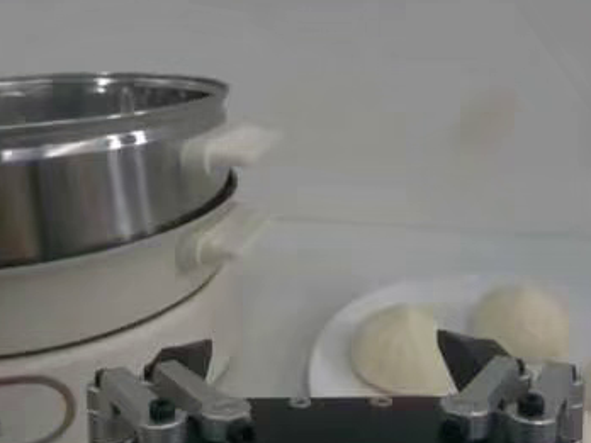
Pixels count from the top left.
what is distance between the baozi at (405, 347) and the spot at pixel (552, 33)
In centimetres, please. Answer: ~43.5 centimetres.
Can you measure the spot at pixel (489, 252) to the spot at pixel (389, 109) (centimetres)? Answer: ~21.7 centimetres.
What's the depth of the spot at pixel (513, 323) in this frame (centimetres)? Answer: ~47.3 centimetres.
